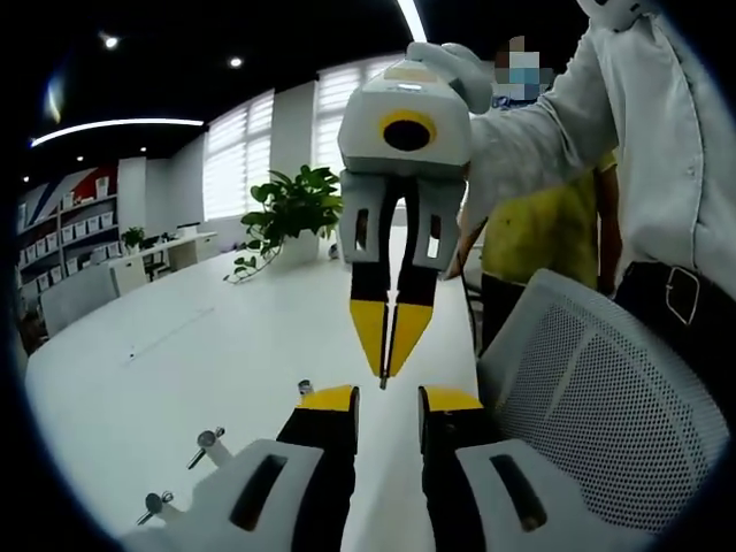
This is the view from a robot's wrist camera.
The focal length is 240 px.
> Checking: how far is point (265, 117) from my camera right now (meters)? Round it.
About 2.44 m
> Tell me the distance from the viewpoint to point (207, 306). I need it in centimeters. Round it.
About 49 cm
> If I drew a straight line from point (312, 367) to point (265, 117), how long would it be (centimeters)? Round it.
About 349 cm
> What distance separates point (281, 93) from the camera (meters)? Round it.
About 2.20 m
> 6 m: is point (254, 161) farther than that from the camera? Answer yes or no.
No
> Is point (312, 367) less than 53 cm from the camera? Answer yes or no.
Yes
